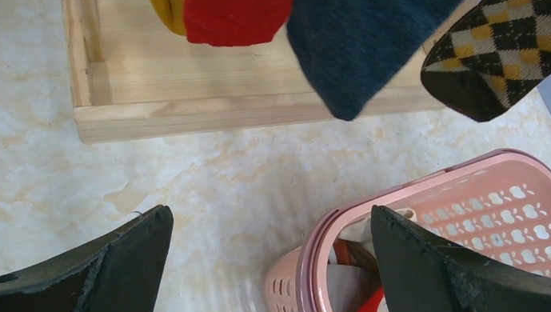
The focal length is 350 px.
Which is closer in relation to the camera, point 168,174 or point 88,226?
point 88,226

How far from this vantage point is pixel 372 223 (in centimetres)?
14.7

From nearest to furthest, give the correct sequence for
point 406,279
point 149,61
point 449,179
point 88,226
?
1. point 406,279
2. point 449,179
3. point 88,226
4. point 149,61

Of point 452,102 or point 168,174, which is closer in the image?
point 452,102

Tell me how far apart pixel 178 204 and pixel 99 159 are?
0.09 meters

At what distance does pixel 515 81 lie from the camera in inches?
10.35

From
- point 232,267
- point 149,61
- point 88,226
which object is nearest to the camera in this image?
point 88,226

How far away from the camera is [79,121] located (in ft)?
1.03

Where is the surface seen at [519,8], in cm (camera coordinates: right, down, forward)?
(16.0, -9.6, 23.0)

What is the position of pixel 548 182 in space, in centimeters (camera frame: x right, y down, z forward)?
(25.5, 2.5, 32.3)

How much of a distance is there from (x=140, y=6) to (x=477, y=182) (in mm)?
440

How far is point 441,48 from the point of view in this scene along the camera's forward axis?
278mm

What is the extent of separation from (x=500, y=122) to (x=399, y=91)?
268mm

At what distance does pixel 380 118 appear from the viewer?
51.6cm

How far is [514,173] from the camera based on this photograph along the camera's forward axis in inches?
13.15

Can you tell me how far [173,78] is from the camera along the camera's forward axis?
41.6cm

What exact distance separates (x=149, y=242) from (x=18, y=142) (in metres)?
0.30

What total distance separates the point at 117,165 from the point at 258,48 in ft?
0.79

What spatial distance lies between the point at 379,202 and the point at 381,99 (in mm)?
250

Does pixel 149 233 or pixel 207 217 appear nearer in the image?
pixel 149 233

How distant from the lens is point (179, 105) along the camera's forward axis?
13.87 inches

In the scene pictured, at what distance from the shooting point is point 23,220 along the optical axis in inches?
12.32

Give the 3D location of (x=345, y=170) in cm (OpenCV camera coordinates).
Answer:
(9.2, 2.0, 46.1)
